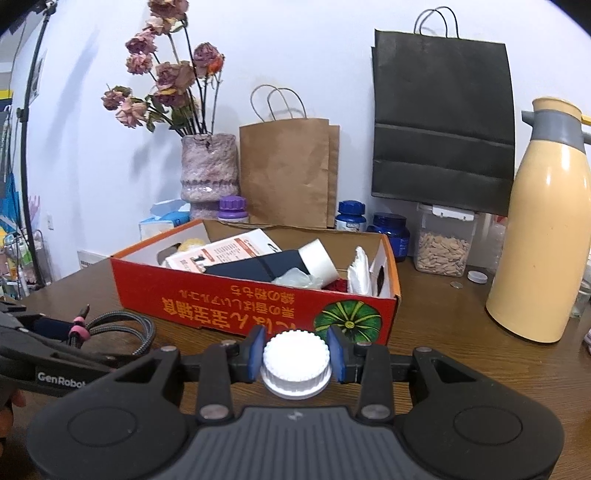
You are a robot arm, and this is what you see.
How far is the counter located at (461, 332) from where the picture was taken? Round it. about 11 in
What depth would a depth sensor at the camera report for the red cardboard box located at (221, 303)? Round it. about 10 in
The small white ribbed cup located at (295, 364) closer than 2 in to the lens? no
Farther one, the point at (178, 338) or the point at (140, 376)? the point at (178, 338)
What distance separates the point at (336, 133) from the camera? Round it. about 20 in
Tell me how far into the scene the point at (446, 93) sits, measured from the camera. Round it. about 14 in
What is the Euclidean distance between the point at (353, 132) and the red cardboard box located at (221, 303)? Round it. about 18 in
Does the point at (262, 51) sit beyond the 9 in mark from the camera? yes
